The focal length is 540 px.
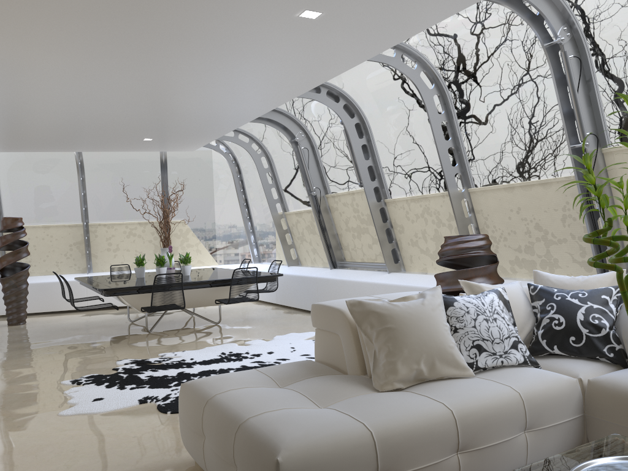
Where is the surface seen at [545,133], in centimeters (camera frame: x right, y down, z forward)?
(217, -96, 510)

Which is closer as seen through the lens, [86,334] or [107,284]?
[107,284]

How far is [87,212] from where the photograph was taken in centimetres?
1076

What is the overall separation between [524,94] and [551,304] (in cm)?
253

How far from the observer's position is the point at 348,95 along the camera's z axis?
7.11m

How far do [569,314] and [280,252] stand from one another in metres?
7.85

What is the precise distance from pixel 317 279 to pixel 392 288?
1.94 metres

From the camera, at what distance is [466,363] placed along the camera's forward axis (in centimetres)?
299

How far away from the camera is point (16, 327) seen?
8942mm

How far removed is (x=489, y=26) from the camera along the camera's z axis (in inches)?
195

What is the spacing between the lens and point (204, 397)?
2922 mm

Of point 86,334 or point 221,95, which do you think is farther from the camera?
point 86,334

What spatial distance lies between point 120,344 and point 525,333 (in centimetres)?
530

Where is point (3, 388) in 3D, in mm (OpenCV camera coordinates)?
(-2888, 1426, 5067)

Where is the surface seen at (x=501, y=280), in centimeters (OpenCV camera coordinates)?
(175, 42, 506)

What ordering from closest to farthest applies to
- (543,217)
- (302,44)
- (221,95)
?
(302,44)
(543,217)
(221,95)

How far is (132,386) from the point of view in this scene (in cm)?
491

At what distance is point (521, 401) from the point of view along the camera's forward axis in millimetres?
2732

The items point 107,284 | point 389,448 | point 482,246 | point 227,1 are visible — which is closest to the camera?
point 389,448

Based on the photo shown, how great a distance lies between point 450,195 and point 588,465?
13.9ft

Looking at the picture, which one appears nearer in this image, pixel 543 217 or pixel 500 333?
pixel 500 333

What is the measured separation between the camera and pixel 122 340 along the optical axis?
286 inches

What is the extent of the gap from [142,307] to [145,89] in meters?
2.80
